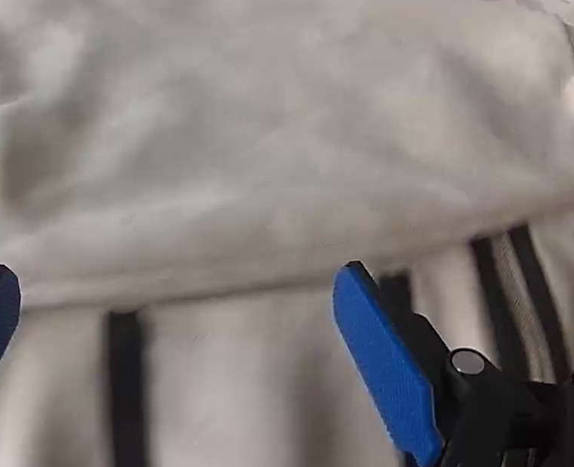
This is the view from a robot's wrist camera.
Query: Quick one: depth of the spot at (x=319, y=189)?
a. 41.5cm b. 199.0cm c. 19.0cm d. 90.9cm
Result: c. 19.0cm
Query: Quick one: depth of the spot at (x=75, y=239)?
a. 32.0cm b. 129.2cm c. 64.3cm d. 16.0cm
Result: d. 16.0cm
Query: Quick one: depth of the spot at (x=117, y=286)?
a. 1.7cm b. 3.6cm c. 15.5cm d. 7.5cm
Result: c. 15.5cm
